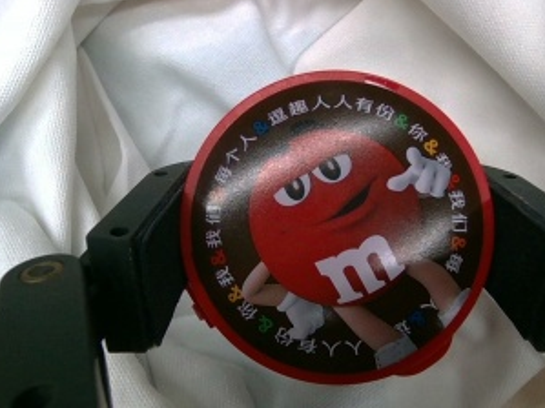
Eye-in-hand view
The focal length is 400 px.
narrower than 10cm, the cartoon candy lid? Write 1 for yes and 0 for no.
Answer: 1
